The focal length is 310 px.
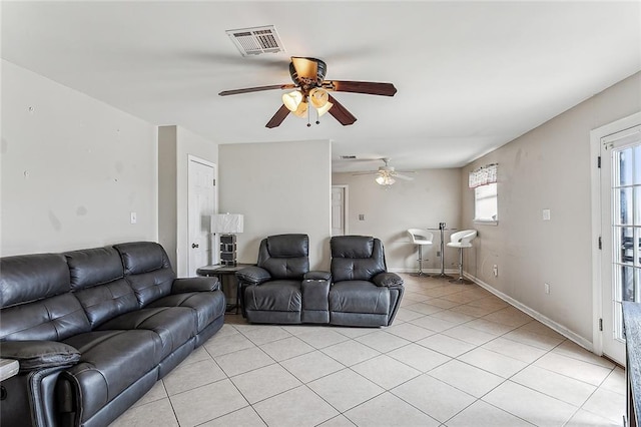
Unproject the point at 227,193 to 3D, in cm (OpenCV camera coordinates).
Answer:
(-146, -31, 484)

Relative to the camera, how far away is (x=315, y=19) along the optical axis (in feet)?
5.82

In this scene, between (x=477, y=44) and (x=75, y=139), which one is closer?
(x=477, y=44)

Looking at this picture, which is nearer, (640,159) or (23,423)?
(23,423)

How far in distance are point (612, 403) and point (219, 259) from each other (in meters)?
4.49

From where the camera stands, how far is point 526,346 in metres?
3.10

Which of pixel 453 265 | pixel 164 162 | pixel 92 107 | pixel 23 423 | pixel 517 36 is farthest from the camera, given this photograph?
pixel 453 265

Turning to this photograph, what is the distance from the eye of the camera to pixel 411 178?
21.4 feet

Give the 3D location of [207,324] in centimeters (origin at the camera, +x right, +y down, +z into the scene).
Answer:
(-113, 111, 310)

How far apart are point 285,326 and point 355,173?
15.2 ft

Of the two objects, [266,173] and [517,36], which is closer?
[517,36]

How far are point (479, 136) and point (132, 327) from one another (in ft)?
15.2

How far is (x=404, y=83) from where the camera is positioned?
8.61 feet

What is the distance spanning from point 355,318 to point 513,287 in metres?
2.62

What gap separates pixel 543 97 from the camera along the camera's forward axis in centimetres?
292

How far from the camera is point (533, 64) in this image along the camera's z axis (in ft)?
7.50

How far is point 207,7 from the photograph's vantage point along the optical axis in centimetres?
167

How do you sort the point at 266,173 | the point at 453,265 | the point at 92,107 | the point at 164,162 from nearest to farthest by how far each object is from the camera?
the point at 92,107
the point at 164,162
the point at 266,173
the point at 453,265

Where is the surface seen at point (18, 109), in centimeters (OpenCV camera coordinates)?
(-228, -78, 232)

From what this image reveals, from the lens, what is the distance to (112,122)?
3213 mm

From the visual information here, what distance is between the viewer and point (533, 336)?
11.0ft

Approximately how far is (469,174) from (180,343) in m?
6.02

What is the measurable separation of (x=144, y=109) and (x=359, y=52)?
2427 millimetres
